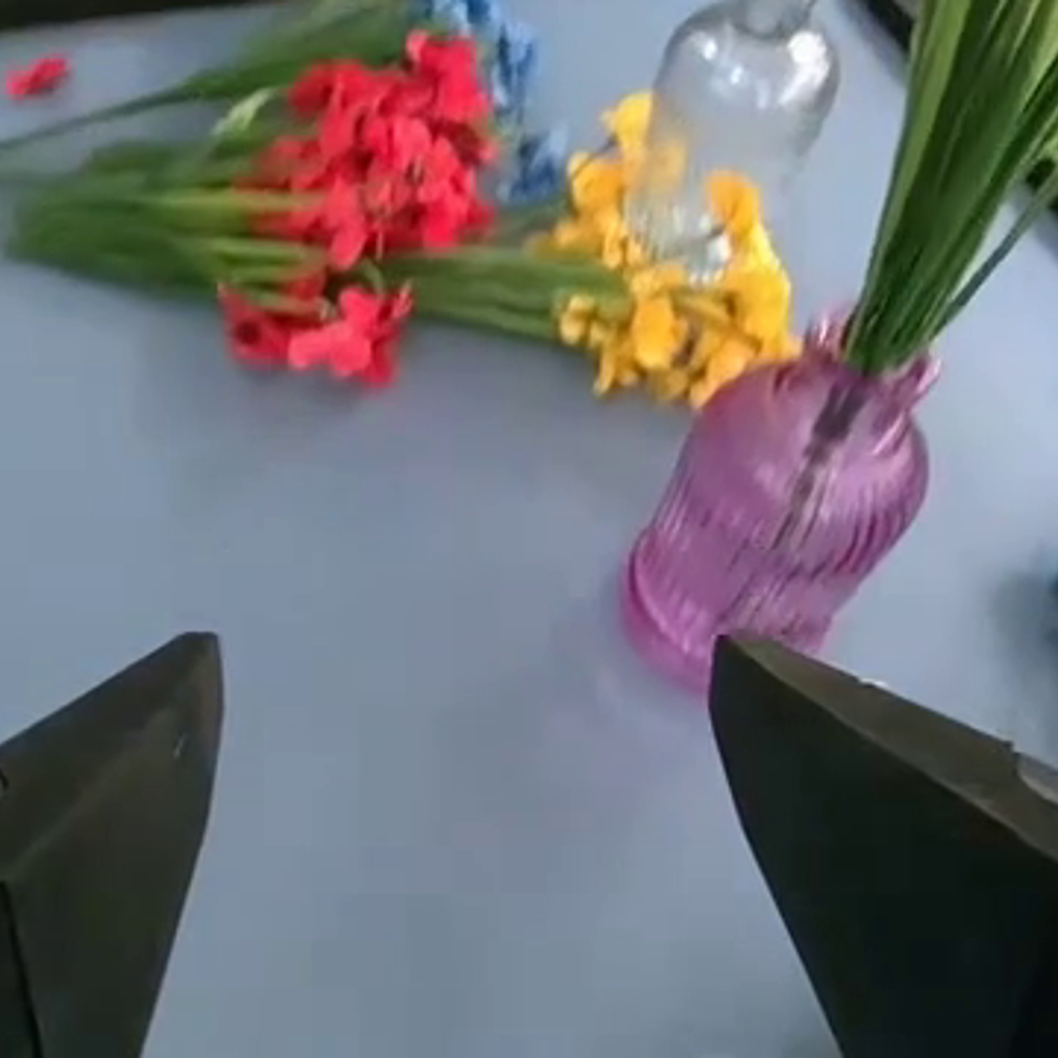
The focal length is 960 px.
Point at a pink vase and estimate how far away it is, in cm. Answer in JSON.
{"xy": [777, 530], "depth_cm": 23.4}
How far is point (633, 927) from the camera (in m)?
0.261
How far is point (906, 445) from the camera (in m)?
0.230
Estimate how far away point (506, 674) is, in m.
0.303
